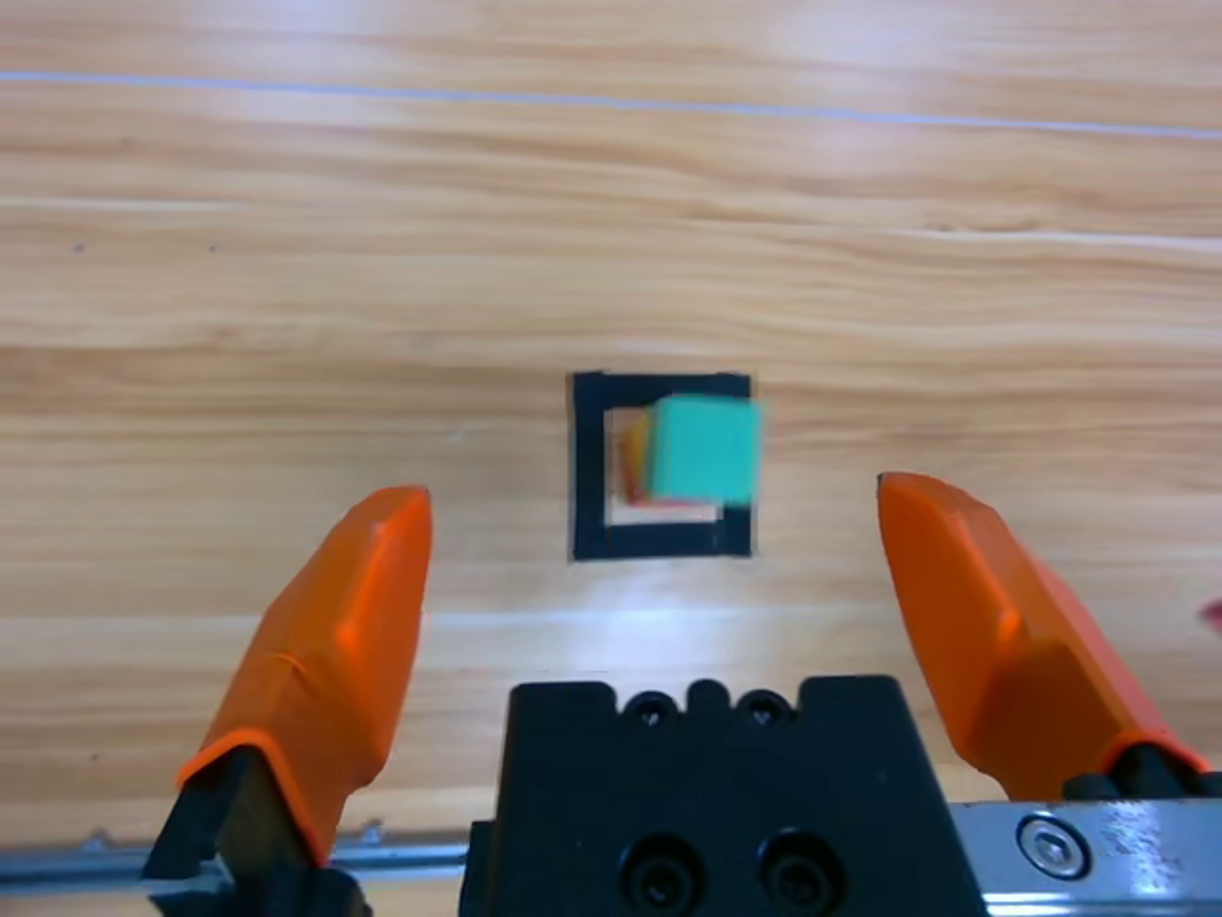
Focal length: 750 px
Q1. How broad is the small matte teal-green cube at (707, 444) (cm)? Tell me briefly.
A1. About 4.9 centimetres.

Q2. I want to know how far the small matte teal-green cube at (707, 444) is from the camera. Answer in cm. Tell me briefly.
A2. Its depth is about 33.4 centimetres.

